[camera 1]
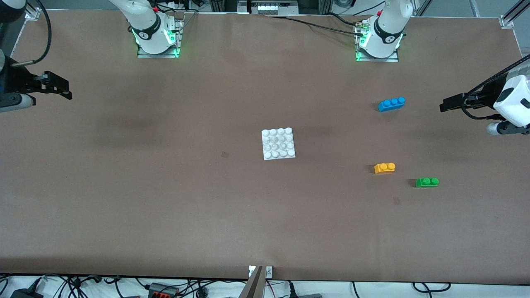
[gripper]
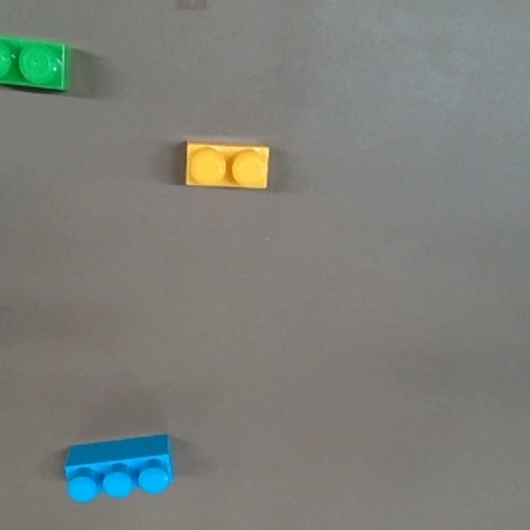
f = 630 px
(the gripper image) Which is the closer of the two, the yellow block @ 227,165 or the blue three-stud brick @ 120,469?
the yellow block

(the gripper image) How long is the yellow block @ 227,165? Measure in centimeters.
6.3 centimetres

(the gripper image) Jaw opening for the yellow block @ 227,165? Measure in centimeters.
3.3 centimetres

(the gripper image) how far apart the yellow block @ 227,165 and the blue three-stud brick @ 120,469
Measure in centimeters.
28.2 centimetres

